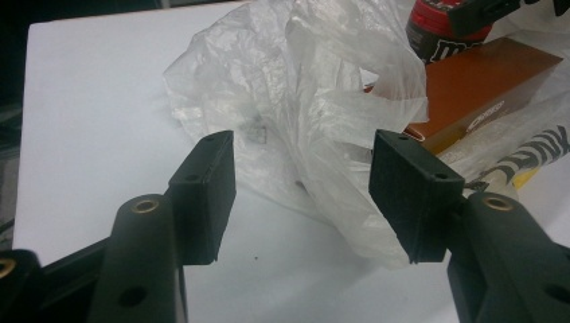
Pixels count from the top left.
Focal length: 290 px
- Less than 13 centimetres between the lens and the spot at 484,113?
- no
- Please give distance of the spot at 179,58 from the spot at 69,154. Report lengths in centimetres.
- Close to 9.7 centimetres.
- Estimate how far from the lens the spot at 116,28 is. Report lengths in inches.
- I'd estimate 12.8 inches.
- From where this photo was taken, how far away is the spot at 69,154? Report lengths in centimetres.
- 19.0 centimetres or so.
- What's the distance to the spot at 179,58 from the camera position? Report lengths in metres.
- The spot at 179,58 sits about 0.210 metres away.
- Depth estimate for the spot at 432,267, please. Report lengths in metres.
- The camera is 0.156 metres from the spot at 432,267.
